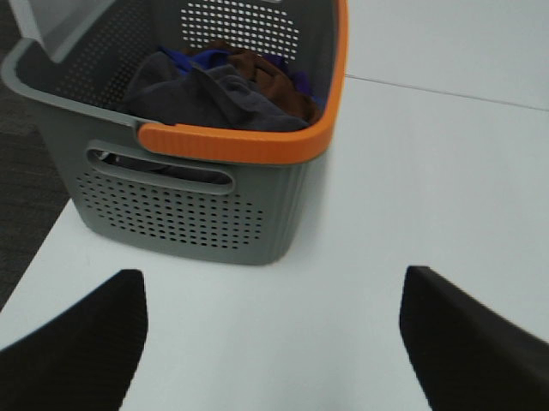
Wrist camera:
For the fingertips to be even with the cloth at x=214, y=98, the arm must advance 352 mm.
To bring the tool in line with the cloth at x=214, y=98, nudge it left.
